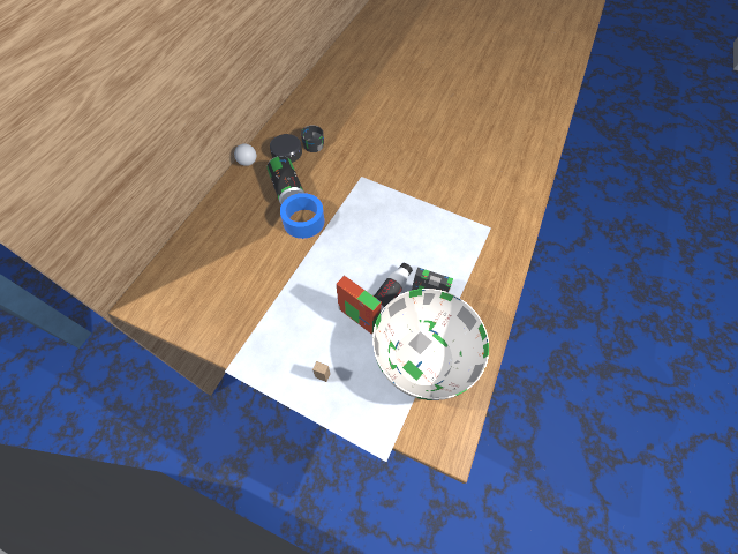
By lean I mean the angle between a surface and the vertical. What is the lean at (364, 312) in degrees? 1 degree
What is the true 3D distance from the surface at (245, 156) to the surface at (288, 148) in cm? 11.7 cm
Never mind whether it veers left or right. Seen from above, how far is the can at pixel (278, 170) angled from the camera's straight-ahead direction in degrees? 24 degrees
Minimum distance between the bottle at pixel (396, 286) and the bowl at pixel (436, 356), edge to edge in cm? 3.0 cm
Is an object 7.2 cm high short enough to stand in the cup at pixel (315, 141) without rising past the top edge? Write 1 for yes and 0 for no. 0
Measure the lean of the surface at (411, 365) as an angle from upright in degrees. 90 degrees
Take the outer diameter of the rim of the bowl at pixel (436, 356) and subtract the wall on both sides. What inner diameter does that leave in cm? 21.4 cm
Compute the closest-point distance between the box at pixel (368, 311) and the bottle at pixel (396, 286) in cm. 1.0 cm
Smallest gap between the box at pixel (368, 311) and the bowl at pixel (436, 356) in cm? 0.7 cm
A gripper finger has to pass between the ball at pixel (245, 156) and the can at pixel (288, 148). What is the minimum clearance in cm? 3.9 cm
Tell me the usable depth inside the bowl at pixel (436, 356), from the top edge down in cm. 10.0 cm
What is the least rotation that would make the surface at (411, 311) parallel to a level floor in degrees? 61 degrees
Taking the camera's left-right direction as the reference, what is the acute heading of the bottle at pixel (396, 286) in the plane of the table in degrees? 56 degrees
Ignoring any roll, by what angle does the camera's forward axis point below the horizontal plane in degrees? 61 degrees
